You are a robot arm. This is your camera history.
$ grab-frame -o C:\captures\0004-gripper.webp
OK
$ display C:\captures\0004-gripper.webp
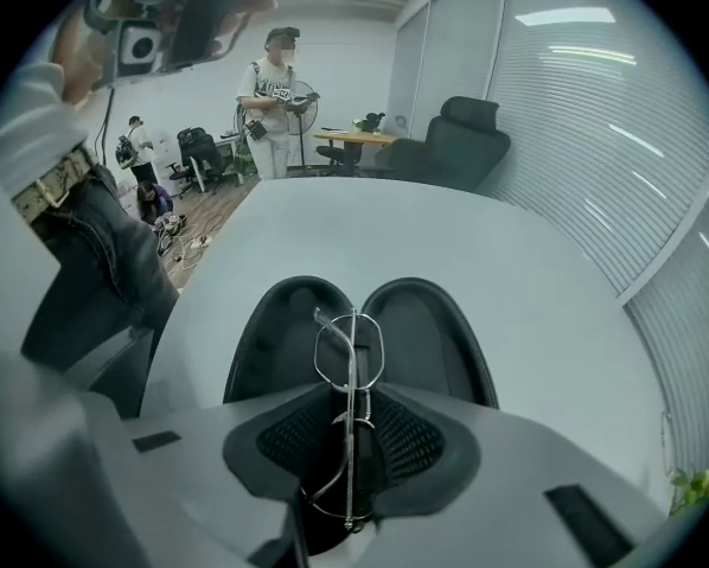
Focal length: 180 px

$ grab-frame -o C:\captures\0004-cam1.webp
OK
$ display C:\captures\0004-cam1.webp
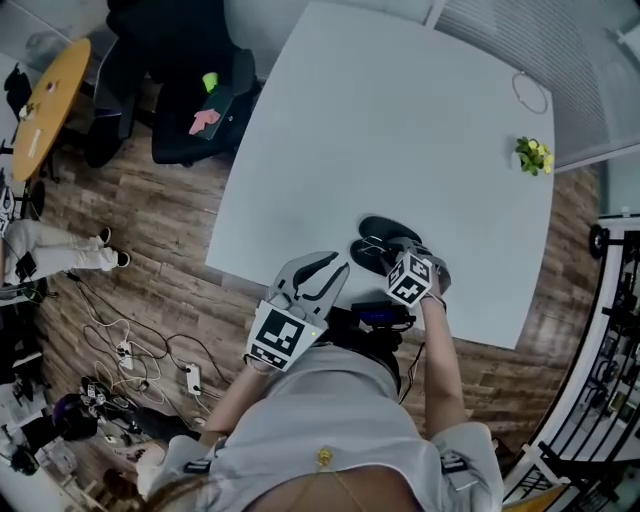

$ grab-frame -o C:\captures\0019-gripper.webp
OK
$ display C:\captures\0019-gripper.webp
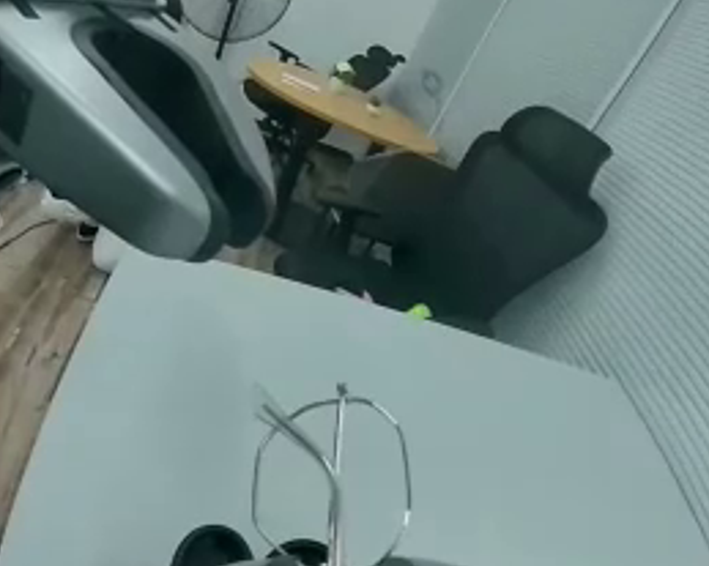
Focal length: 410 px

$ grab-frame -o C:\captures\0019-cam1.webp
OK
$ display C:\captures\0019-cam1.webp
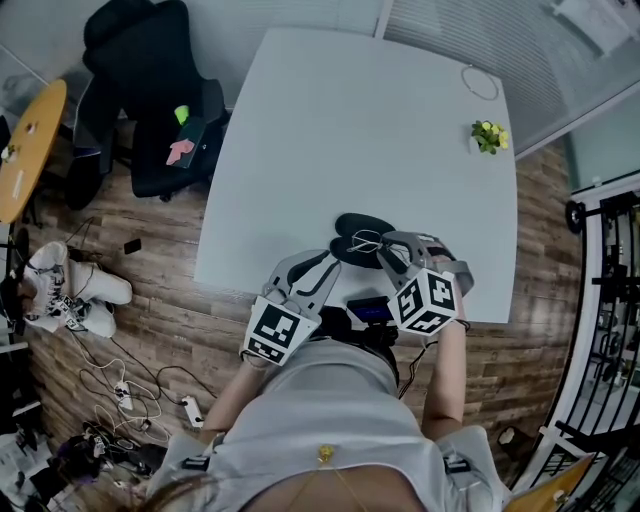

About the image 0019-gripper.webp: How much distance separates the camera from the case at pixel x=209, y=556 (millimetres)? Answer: 242 millimeters.
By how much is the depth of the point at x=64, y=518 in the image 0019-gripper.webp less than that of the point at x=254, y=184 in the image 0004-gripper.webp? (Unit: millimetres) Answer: 1903 millimeters.
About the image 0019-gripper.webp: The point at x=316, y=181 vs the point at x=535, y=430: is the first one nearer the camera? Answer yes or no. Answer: No.
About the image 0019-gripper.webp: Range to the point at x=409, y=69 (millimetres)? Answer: 2697 millimeters.
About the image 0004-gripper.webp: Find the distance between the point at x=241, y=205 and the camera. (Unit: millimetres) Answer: 278 millimeters.
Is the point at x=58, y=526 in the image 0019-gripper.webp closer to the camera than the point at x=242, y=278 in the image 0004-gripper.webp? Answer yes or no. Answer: No.
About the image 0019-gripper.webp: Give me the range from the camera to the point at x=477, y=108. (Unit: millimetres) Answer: 1791 millimeters.
